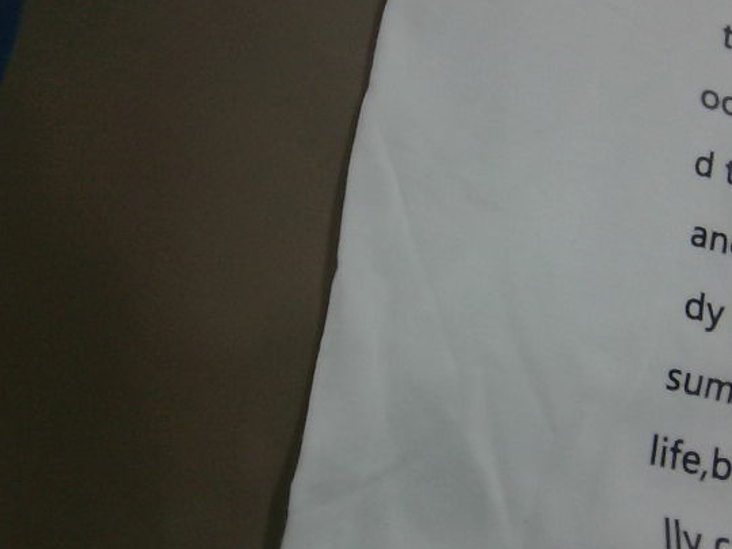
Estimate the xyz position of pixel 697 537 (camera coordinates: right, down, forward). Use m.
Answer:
(0.096, 0.076, 0.184)

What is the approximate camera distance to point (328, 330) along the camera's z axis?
174mm

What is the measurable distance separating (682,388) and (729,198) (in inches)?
2.43

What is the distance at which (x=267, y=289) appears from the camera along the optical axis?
0.567ft

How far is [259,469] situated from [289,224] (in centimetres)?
6.7

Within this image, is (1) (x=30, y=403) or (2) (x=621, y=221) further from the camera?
(2) (x=621, y=221)

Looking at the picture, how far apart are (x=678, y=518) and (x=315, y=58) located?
0.555 feet

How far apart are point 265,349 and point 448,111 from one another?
0.283 ft

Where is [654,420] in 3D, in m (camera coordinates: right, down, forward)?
(0.084, 0.043, 0.187)

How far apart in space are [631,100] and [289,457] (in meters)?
0.148

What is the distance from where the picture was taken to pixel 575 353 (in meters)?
0.185

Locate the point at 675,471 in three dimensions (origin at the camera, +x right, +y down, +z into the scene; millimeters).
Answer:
(90, 57, 186)

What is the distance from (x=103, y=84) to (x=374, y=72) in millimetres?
75

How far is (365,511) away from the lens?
0.170 metres

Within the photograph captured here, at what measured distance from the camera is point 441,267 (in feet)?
0.590

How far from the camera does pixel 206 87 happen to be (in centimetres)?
17.4

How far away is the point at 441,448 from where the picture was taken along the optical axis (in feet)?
0.573

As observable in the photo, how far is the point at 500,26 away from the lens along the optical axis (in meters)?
0.190

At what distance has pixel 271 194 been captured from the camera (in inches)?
6.89
